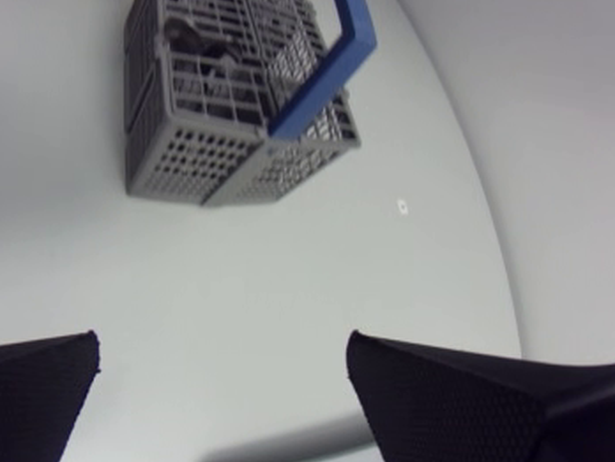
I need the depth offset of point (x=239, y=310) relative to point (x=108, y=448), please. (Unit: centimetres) I'd say 9.9 cm.
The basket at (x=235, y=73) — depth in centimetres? Close to 24.6 cm.
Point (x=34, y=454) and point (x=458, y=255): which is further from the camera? Point (x=458, y=255) is the more distant one.
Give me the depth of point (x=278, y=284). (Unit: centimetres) I'd say 35.3 cm.
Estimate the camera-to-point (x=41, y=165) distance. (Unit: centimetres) About 26.0 cm.
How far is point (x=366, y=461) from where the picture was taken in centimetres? Around 34.3 cm.
